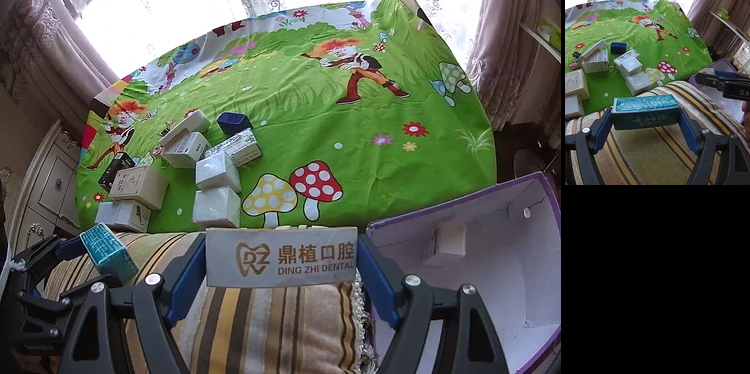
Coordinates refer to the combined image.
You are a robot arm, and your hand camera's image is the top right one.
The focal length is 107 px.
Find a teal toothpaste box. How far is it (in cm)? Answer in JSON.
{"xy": [645, 113], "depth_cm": 9.9}
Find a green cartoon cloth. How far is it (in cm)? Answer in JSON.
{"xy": [630, 30], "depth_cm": 41.0}
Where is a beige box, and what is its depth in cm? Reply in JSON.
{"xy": [567, 84], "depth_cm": 17.9}
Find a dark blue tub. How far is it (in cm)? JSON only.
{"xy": [618, 48], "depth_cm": 30.2}
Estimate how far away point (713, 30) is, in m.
1.174
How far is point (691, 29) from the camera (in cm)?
43.5
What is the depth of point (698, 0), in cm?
70.5
